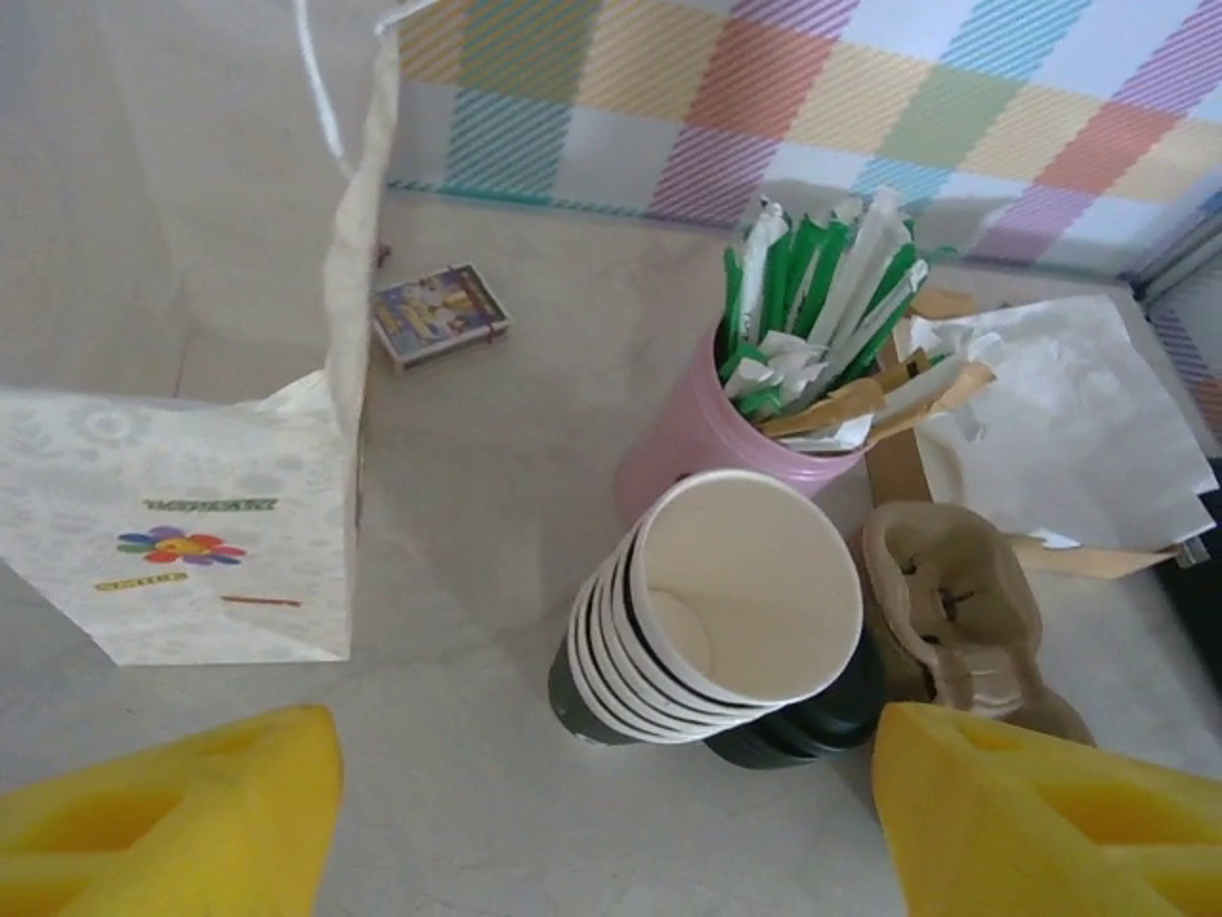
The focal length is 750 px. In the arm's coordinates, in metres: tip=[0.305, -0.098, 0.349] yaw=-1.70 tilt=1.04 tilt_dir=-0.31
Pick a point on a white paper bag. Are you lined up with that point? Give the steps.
White paper bag: pixel (182, 507)
Spot straight below the gripper: (404, 882)
Offset right in the image ~ -0.093 m
Offset up in the image ~ 0.090 m
Image right, in the arm's axes = (cos(yaw), sin(yaw)) = (cos(-1.70), sin(-1.70)) = (-0.129, -0.992)
Image up, in the arm's axes = (-sin(yaw), cos(yaw)) = (0.992, -0.129)
Move = offset right * image right + offset up * image up = -0.093 * (-0.129, -0.992) + 0.090 * (0.992, -0.129) = (0.101, 0.081) m
Goal = tip + move = (0.305, -0.098) + (0.101, 0.081) = (0.406, -0.017) m
Distance to move = sqrt(0.101**2 + 0.081**2) = 0.129 m
Lined up (within 0.02 m)? 0.129 >= 0.02, so no
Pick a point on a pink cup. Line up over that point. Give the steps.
Pink cup: pixel (707, 430)
Spot straight below the gripper: (404, 882)
Offset right in the image ~ 0.114 m
Offset up in the image ~ 0.195 m
Image right, in the arm's axes = (cos(yaw), sin(yaw)) = (cos(-1.70), sin(-1.70)) = (-0.129, -0.992)
Image up, in the arm's axes = (-sin(yaw), cos(yaw)) = (0.992, -0.129)
Move = offset right * image right + offset up * image up = 0.114 * (-0.129, -0.992) + 0.195 * (0.992, -0.129) = (0.179, -0.138) m
Goal = tip + move = (0.305, -0.098) + (0.179, -0.138) = (0.484, -0.236) m
Distance to move = sqrt(0.179**2 + (-0.138)**2) = 0.226 m
Lined up to begin with (within 0.02 m)? 0.226 >= 0.02, so no
